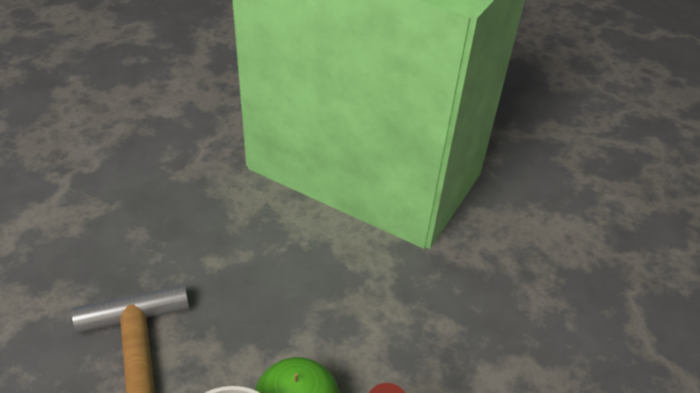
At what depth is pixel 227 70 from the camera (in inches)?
39.42

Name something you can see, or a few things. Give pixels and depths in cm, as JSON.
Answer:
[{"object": "hammer", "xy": [132, 327], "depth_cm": 63.0}]

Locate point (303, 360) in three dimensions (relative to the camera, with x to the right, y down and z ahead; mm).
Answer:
(-41, 145, 569)

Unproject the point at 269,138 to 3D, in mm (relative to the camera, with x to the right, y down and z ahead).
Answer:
(-97, -70, 781)

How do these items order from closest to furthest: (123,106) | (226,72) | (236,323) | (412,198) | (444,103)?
(444,103), (236,323), (412,198), (123,106), (226,72)

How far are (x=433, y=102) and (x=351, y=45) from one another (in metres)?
0.098

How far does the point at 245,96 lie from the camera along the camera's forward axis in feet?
2.488

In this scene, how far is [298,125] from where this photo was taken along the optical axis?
740 mm

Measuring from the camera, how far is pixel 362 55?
0.633 metres

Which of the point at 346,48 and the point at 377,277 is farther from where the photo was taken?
the point at 377,277

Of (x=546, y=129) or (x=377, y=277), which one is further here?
(x=546, y=129)

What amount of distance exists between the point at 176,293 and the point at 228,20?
60.3cm

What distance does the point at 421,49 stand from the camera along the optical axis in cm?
59.3

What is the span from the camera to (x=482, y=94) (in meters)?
0.682

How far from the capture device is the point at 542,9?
119.4cm

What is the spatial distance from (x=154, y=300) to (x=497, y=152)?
0.494 meters

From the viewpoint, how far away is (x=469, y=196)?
825mm

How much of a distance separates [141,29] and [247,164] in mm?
395
